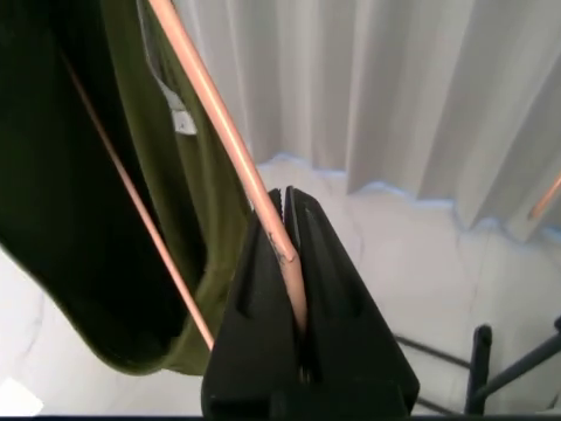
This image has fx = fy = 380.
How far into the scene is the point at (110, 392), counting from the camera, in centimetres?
105.0 centimetres
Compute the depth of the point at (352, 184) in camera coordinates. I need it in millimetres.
1454 millimetres
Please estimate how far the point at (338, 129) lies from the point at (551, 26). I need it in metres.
0.661 metres
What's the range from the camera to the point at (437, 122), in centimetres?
116.9 centimetres
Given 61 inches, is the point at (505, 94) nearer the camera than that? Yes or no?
yes
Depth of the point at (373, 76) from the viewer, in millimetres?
1145 millimetres
